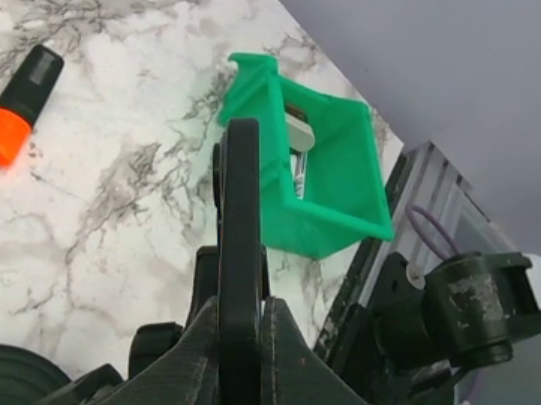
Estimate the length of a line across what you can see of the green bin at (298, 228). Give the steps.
True span ≈ 17.5 cm
Edges: (286, 78), (322, 257)
Span in the image = √((322 − 286)² + (257 − 78)²) = 183 px
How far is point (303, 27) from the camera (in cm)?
71.8
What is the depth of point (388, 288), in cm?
58.5
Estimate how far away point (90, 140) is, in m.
0.43
